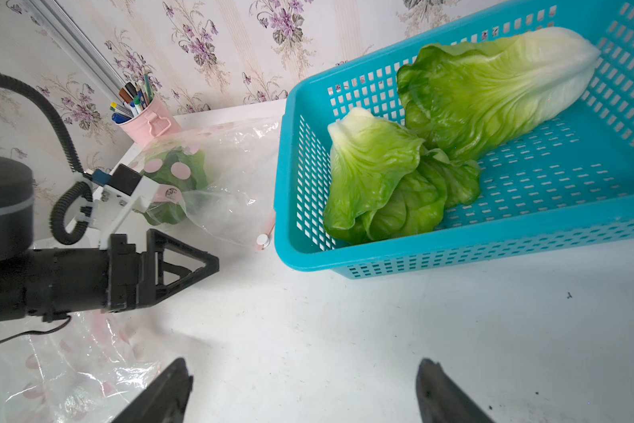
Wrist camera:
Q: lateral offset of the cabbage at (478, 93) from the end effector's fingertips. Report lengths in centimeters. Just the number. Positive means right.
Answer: +17.5
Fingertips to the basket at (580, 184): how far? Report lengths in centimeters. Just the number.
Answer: 32.6
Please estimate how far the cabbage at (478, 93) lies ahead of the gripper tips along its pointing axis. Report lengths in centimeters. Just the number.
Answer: 22.9
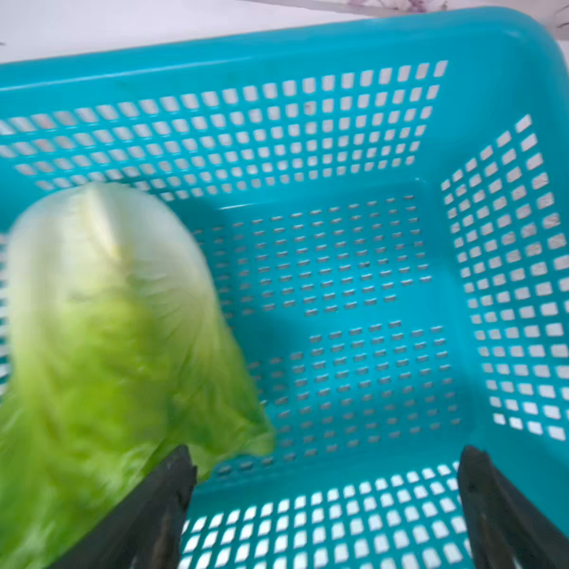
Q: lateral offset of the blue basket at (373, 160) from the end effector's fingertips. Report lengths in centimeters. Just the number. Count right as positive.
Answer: +3.6
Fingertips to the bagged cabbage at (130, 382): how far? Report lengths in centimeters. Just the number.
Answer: 9.8
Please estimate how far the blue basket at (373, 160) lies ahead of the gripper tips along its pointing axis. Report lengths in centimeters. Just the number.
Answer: 18.3
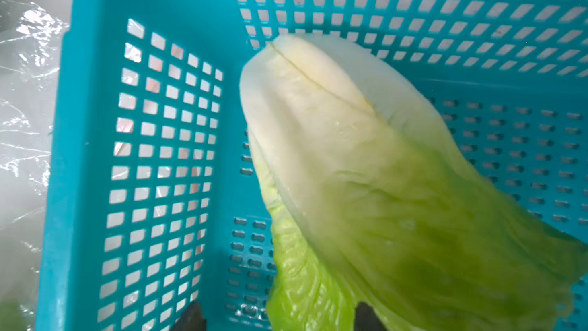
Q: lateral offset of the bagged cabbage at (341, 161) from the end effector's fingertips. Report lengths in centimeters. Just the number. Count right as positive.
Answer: +2.7
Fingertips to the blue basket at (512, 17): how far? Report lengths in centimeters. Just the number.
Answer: 16.8
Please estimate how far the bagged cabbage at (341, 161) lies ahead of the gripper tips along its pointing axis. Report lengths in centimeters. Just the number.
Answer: 4.3
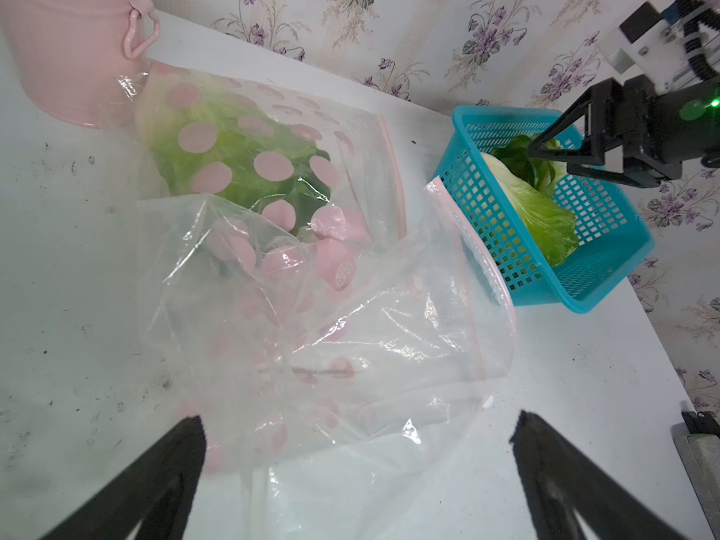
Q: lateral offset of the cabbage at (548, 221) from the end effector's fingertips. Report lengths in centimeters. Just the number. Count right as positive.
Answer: +23.5
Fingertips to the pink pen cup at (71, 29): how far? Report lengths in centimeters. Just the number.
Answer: 30.0
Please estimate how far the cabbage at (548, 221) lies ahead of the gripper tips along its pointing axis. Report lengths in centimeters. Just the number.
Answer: 31.1
